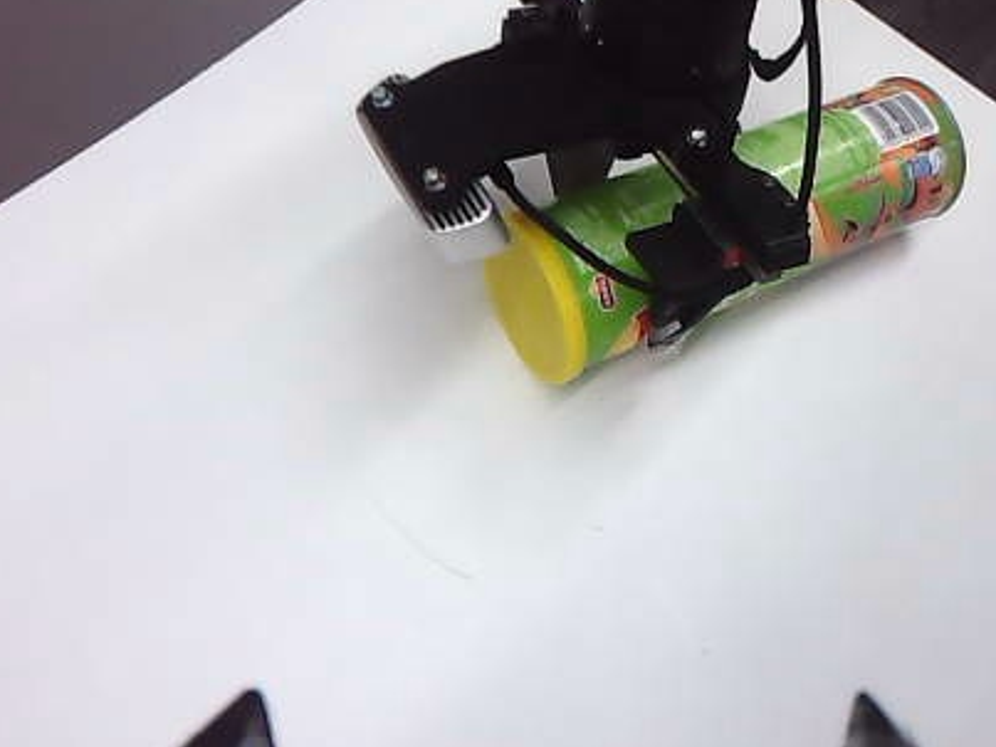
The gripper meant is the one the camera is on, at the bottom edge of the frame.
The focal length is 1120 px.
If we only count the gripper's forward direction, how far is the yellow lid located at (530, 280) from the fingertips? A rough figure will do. 295 mm
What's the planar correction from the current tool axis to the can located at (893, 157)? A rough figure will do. right 102 mm, then down 103 mm
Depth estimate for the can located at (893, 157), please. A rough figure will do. 473 mm
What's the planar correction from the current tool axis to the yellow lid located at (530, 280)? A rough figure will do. left 43 mm, then down 118 mm
